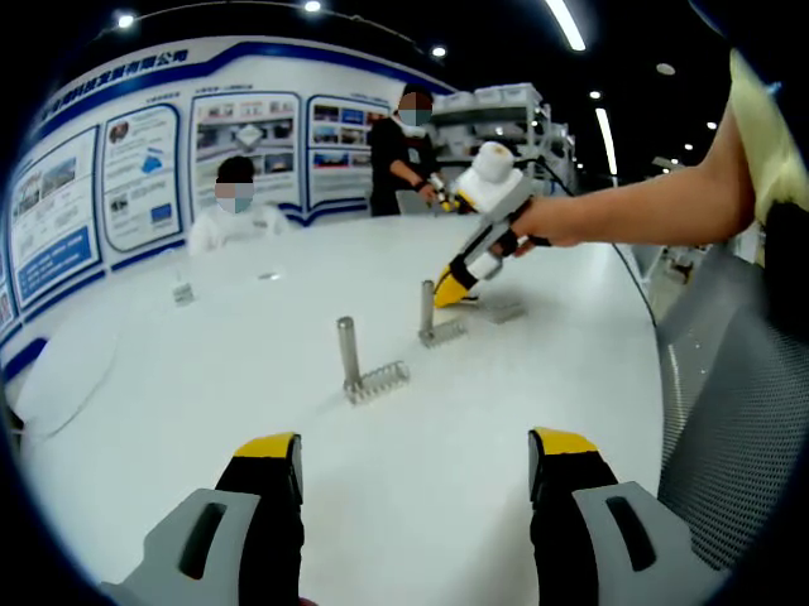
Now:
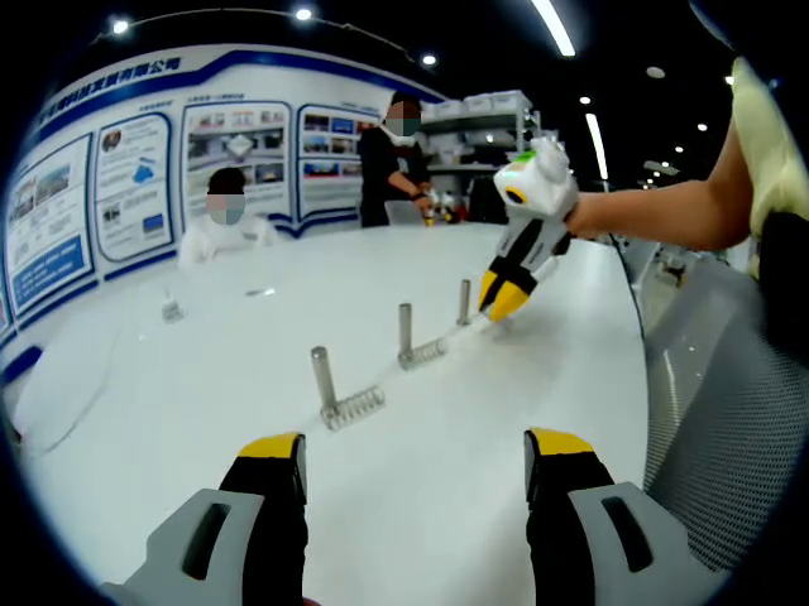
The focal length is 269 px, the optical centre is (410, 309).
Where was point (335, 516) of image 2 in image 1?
[361, 493]
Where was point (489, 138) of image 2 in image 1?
[499, 130]
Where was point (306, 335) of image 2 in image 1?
[319, 316]
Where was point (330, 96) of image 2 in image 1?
[340, 87]
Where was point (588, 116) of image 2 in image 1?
[598, 111]
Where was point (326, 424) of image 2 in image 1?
[349, 399]
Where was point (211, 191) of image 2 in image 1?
[220, 180]
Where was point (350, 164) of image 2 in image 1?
[360, 155]
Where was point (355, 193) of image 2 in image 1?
[365, 184]
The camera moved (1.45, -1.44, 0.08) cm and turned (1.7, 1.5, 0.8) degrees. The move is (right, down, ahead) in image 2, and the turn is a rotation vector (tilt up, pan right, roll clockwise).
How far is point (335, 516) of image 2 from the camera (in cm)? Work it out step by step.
Same point in image 1: (361, 493)
Lens distortion: too large to triangulate
Estimated depth ≈ 11.7 cm
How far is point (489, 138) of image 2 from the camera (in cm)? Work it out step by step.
Same point in image 1: (499, 130)
Lens distortion: too large to triangulate
Estimated depth ≈ 276.3 cm
